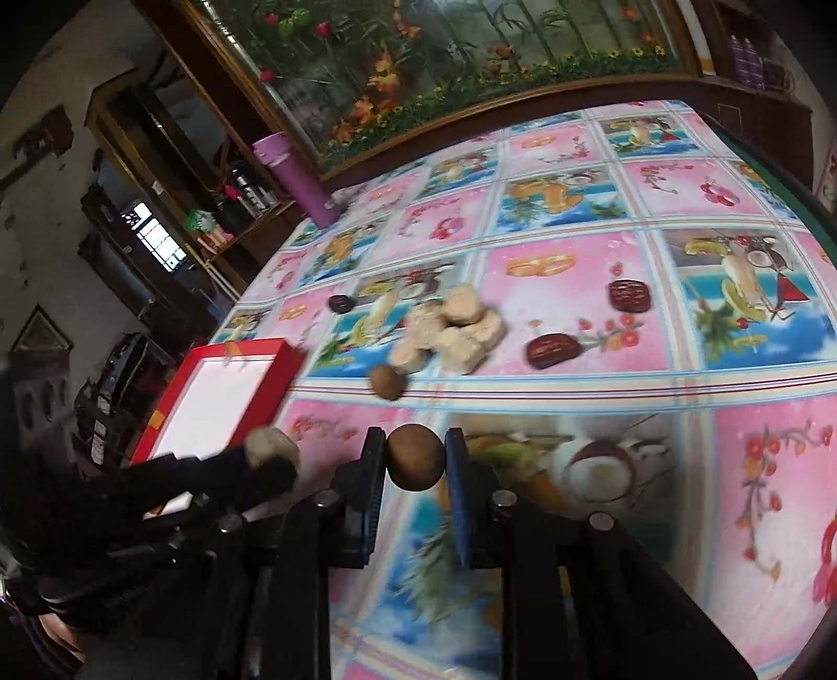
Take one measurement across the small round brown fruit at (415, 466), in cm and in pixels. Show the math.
True span ~ 2.5 cm
Opposite edges: (415, 423), (415, 491)
Span in the image = 491 - 423 = 68 px
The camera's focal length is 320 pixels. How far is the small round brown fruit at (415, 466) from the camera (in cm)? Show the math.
Depth = focal length * true span / span in the image = 320 * 2.5 / 68 = 11.8 cm
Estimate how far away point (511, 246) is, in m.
0.248
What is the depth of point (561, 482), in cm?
12.4
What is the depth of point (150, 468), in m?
0.129
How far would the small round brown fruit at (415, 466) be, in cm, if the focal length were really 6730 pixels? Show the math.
Depth = focal length * true span / span in the image = 6730 * 2.5 / 68 = 247.4 cm
